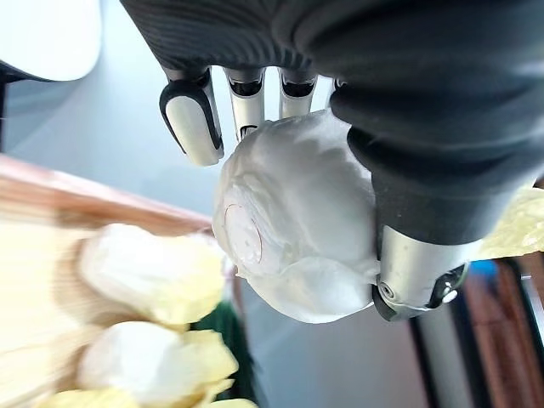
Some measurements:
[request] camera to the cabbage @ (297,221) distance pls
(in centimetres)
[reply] 9.3 centimetres or so.
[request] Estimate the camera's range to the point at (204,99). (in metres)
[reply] Its depth is about 0.111 metres.
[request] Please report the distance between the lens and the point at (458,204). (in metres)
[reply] The point at (458,204) sits about 0.062 metres away.
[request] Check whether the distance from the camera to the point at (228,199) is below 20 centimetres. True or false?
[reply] True
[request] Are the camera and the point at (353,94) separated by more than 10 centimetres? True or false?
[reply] False
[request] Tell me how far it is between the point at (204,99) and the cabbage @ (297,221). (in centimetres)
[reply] Around 6.7 centimetres, point to point.
